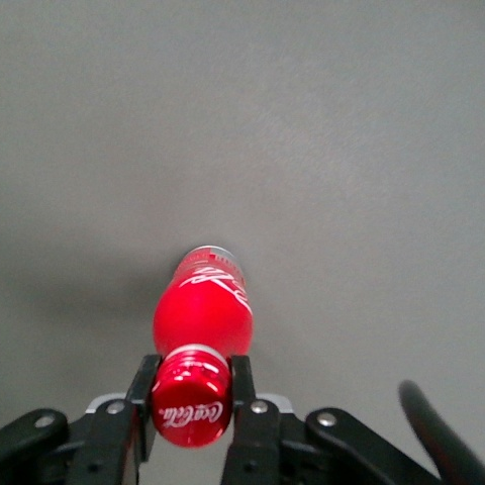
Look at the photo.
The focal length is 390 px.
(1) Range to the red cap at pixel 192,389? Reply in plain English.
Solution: From the lens, the red cap at pixel 192,389 is about 121 millimetres away.
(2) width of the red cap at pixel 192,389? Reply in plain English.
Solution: A gripper closing on the red cap at pixel 192,389 needs an opening of about 25 millimetres.
